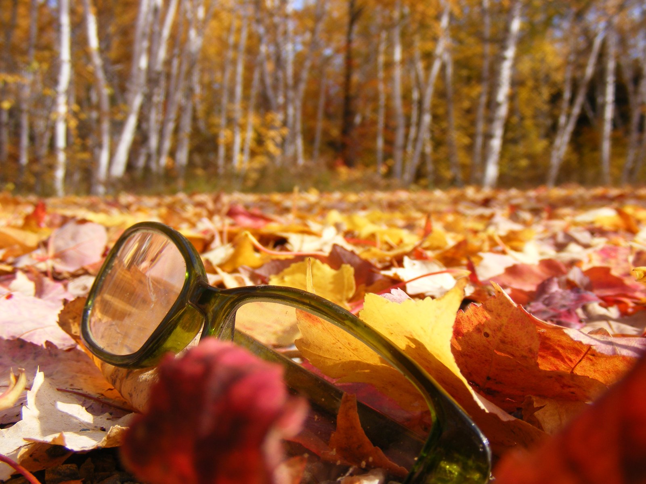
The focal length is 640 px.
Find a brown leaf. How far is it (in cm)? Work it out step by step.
Position in the image: (356, 442)
Edges: (336, 416), (399, 476)
Size in the image = sqrt((399 - 336)^2 + (476 - 416)^2) = 87 px
Actual size ≈ 2.6 cm
Distance = focal length * actual size / size in the image = 640 * 2.6 / 87 = 19.1 cm
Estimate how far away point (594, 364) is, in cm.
20.0
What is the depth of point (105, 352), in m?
0.25
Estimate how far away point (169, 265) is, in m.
0.26
